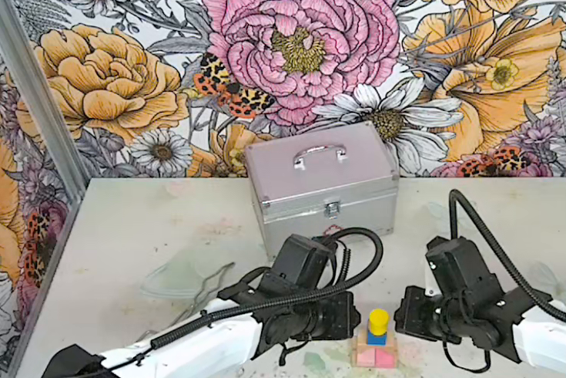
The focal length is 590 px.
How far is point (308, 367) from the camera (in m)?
0.96
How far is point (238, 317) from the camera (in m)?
0.61
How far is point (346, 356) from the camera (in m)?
0.98
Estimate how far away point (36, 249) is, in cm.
109.3
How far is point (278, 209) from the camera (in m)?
1.00
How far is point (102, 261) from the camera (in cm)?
108.7
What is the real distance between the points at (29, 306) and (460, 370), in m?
0.79
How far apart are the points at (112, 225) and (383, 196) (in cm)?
53.3
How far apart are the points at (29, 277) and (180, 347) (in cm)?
66.7
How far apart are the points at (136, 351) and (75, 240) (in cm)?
70.3
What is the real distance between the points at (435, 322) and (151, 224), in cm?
63.8
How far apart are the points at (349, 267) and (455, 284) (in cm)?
13.5
